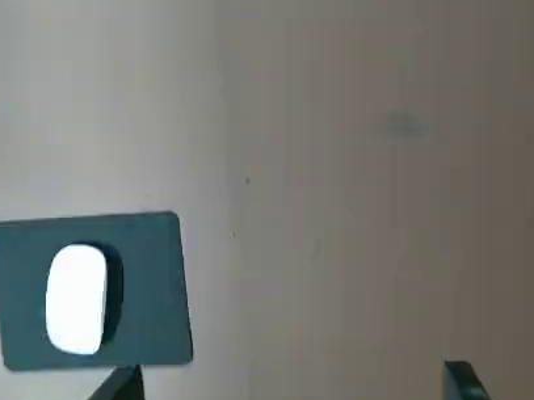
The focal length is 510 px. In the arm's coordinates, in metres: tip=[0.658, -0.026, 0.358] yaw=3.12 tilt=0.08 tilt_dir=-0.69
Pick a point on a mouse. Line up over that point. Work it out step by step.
Mouse: pixel (78, 278)
Spot straight below the gripper: (340, 218)
Error right in the picture ≈ -0.264 m
Error up in the picture ≈ -0.058 m
Picture right, in the arm's axes = (cos(yaw), sin(yaw)) = (cos(3.12), sin(3.12)) = (-1.000, 0.022)
Picture up, in the arm's axes = (-sin(yaw), cos(yaw)) = (-0.022, -1.000)
Move = error right × picture right + error up × picture up = -0.264 × (-1.000, 0.022) + (-0.058) × (-0.022, -1.000) = (0.265, 0.052) m
Target = tip + move = (0.658, -0.026) + (0.265, 0.052) = (0.923, 0.026) m
Distance to move = √(0.265² + 0.052²) = 0.270 m
Lined up to begin with (within 0.02 m)? 0.270 ≥ 0.02, so no
